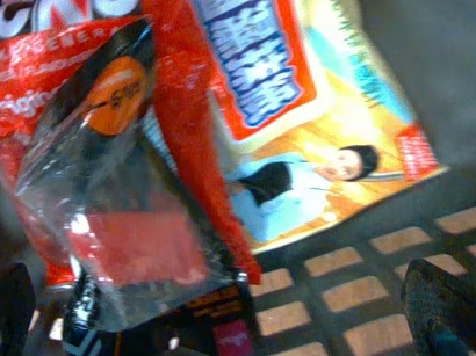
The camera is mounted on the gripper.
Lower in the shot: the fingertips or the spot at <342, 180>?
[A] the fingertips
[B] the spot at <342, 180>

[A]

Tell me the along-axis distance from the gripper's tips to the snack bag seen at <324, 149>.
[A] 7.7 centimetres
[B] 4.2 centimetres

[A]

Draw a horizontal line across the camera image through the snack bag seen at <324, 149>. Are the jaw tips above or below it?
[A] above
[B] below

[B]

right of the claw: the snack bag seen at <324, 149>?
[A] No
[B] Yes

[B]

